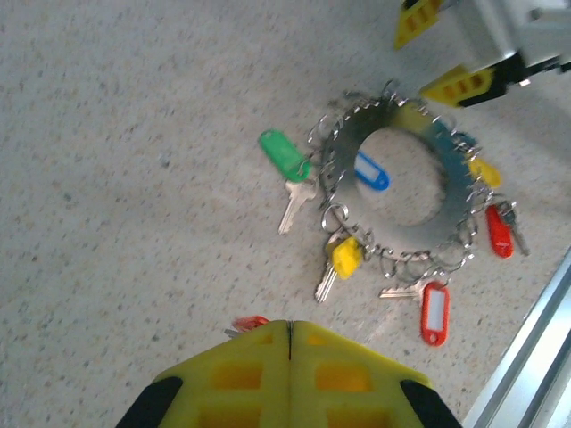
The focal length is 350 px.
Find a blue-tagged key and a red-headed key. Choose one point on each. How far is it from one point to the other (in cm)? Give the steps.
Blue-tagged key: at (369, 173), depth ≈ 28.3 cm
Red-headed key: at (500, 234), depth ≈ 30.5 cm
Offset across the image ≈ 13.2 cm
Depth offset = 30.5 − 28.3 = 2.2 cm
Total distance = √(offset across the image² + depth offset²) = √(13.2² + 2.2²) = 13.4 cm
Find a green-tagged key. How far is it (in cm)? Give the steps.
Location: (292, 164)
Opposite edges: (263, 132), (306, 178)
Apparent size = √((306 − 263)² + (178 − 132)²) = 63 px
Physical size ≈ 4.9 cm
Depth = focal length × physical size ÷ apparent size = 350 × 4.9 ÷ 63 = 27.2 cm
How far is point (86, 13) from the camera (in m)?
0.257
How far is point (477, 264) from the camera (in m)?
0.293
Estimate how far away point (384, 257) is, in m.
0.270
